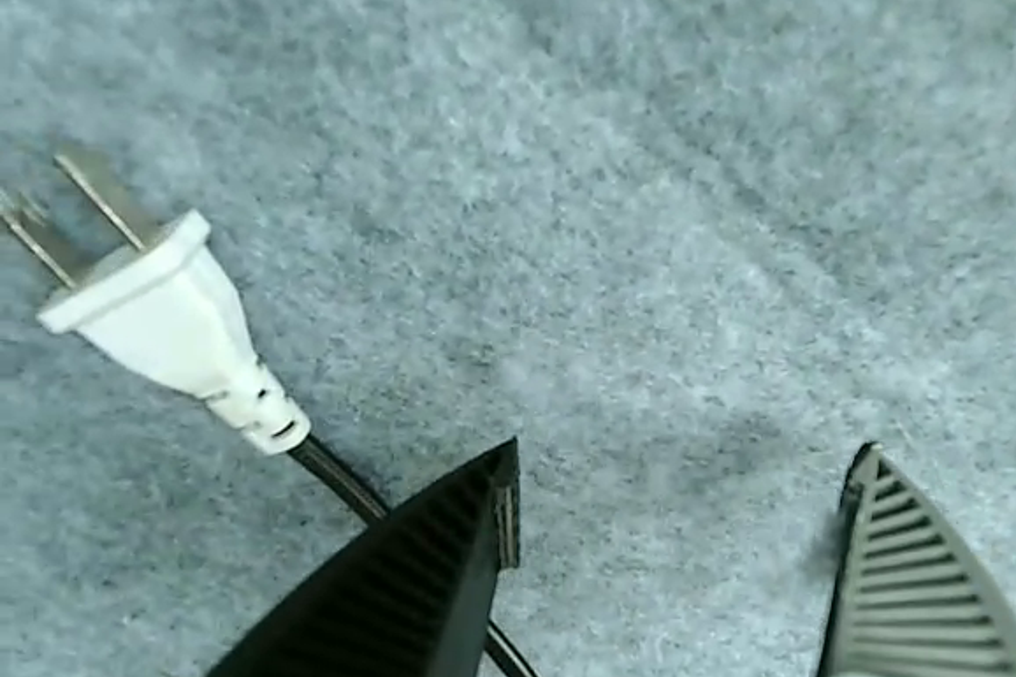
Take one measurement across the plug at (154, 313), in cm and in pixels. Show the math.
Physical span ≈ 2.4 cm
Edges: (123, 367), (207, 222)
Apparent span = √((207 - 123)² + (367 - 222)²) = 168 px
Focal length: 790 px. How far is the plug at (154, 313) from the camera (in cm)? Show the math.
Depth = focal length · physical span / apparent span = 790 · 2.4 / 168 = 11.3 cm
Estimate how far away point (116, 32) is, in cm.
9.9
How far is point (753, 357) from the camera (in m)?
0.125
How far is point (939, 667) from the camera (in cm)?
8.2
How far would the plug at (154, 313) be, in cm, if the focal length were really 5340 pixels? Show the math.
Depth = focal length · physical span / apparent span = 5340 · 2.4 / 168 = 76.3 cm
